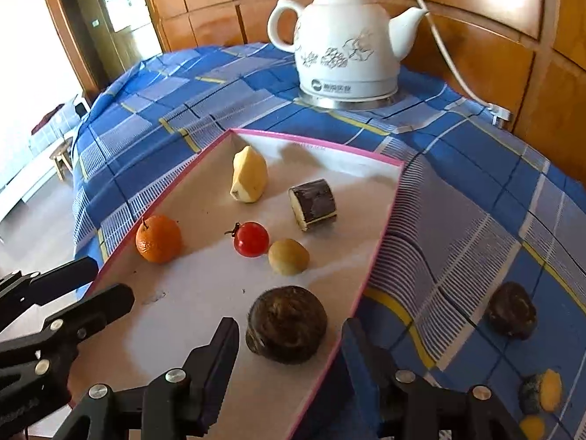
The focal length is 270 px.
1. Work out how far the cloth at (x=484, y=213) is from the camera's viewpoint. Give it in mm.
About 206 millimeters.
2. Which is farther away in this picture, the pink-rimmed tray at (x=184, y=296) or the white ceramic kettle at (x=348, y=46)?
It would be the white ceramic kettle.
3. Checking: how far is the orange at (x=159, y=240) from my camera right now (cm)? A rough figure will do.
That's 19 centimeters.
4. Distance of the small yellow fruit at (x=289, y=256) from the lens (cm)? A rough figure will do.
Somewhere near 18 centimeters.
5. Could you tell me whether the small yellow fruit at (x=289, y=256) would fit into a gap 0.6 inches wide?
no
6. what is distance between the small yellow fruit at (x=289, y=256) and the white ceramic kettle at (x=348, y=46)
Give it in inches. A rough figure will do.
Straight line: 10 inches.
